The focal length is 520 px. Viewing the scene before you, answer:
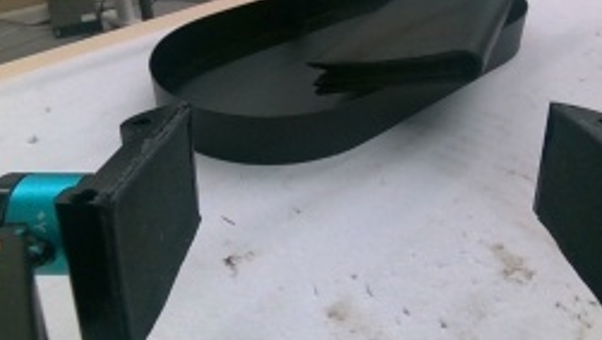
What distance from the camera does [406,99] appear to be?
29.4 centimetres

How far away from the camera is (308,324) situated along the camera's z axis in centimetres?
19.7

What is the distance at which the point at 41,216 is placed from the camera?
0.250 ft

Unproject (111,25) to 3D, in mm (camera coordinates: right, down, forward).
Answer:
(-734, -565, 2011)

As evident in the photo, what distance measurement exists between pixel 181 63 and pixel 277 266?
0.608 ft

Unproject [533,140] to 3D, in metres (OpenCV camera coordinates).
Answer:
(0.130, -0.017, 0.285)

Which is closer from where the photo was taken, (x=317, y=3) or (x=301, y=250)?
(x=301, y=250)

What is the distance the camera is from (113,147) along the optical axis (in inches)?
11.59

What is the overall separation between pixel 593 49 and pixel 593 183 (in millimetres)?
348

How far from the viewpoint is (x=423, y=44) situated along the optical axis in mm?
275

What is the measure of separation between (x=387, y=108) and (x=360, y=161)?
0.114 feet

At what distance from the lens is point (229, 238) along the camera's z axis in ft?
0.77

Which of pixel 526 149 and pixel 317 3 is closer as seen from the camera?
pixel 526 149

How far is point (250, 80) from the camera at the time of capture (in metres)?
0.35

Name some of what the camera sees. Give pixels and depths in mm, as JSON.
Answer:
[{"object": "tray", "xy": [209, 125], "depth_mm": 267}]

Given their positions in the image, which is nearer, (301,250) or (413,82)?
(301,250)

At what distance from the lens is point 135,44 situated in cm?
40.3

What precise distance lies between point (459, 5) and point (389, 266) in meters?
0.21
